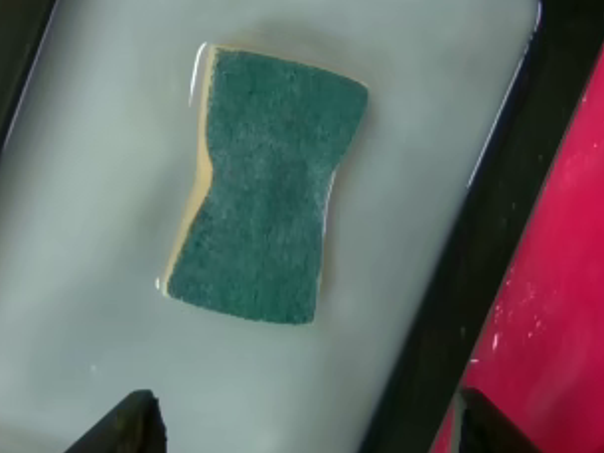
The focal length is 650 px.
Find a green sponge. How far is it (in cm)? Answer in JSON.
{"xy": [283, 108], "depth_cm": 21.4}
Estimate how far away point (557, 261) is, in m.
0.27
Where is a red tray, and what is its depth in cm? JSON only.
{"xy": [601, 350], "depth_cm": 28.2}
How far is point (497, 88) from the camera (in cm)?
25.6
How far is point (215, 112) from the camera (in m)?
0.21
